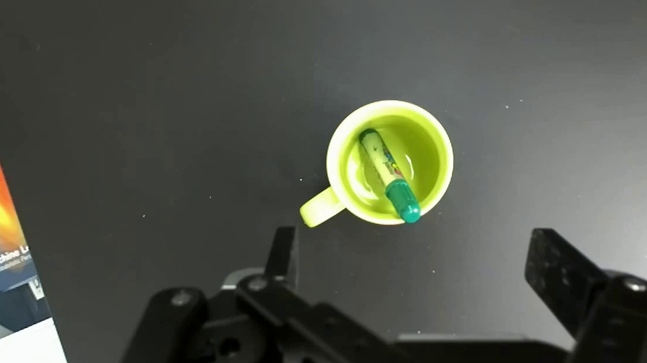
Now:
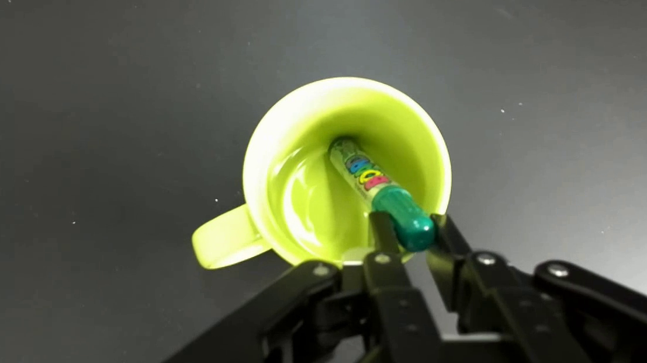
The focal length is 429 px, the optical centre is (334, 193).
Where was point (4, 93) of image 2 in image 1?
[156, 110]
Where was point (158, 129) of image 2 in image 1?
[258, 131]
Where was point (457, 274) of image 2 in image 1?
on the gripper
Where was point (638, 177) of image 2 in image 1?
[611, 154]
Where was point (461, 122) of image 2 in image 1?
[474, 117]
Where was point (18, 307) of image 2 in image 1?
[183, 250]
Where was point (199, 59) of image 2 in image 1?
[282, 78]
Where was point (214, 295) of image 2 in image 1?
[303, 242]
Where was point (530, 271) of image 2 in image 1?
[522, 224]
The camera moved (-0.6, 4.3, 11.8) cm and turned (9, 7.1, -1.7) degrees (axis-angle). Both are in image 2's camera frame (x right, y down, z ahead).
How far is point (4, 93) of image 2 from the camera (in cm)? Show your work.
In image 1: (156, 110)
Lens distortion: small
With the camera's turn undone = (156, 110) rotated by (-9, -7.1, 1.7) degrees = (96, 169)
Parallax in x = 96 − 4 = 92 px
Pixels from centre = 96 − 334 = -238 px
Depth = (focal length × move right − pixels from centre × move ahead) ÷ parallax = (429 × (-0.6) − (-238) × 11.8) ÷ 92 = (-257.4 − (-2808.4)) ÷ 92 = 2551 ÷ 92 = 27.7 cm
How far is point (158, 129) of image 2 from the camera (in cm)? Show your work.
In image 1: (258, 131)
Lens distortion: small
With the camera's turn undone = (258, 131) rotated by (-9, -7.1, 1.7) degrees = (204, 195)
Parallax in y = 195 − 129 = 66 px
Pixels from centre = 195 − 193 = 2 px
Depth = (focal length × move down − pixels from centre × move ahead) ÷ parallax = (429 × 4.3 − 2 × 11.8) ÷ 66 = (1844.7 − 23.6) ÷ 66 = 1821.1 ÷ 66 = 27.6 cm
